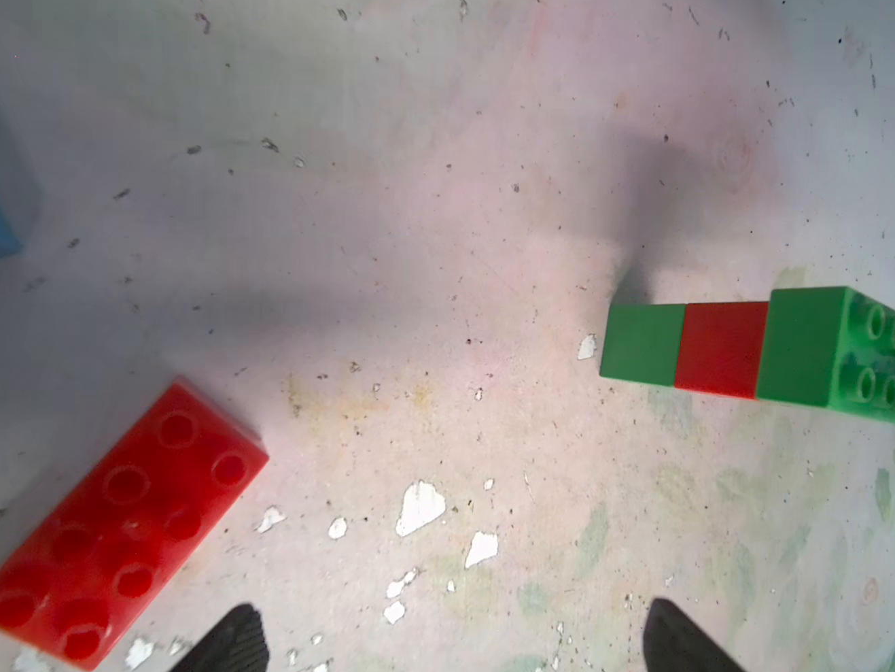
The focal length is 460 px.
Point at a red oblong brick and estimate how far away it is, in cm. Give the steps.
Location: (118, 526)
Edge pixels: (71, 492), (172, 577)
Size in the image = sqrt((172 - 71)**2 + (577 - 492)**2) = 132 px
True size ~ 3.1 cm
Depth = focal length * true size / size in the image = 460 * 3.1 / 132 = 10.8 cm
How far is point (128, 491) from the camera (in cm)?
11.3
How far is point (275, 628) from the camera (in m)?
0.152
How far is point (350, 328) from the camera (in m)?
0.156
